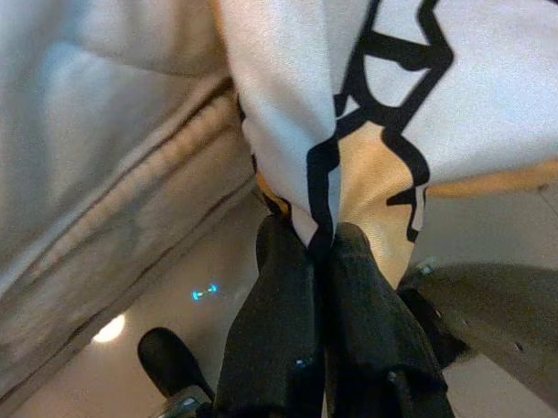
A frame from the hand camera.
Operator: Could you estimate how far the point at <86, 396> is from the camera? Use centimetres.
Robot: Close to 54.7 cm.
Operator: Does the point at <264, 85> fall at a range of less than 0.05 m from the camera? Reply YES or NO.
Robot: NO
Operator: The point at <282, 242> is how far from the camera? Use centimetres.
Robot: I'd estimate 7.7 cm.
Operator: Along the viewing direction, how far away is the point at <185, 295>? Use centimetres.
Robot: Close to 59.9 cm.
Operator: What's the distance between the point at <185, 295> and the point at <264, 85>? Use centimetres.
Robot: ~58.0 cm
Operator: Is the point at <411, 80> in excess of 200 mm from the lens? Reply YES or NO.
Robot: NO
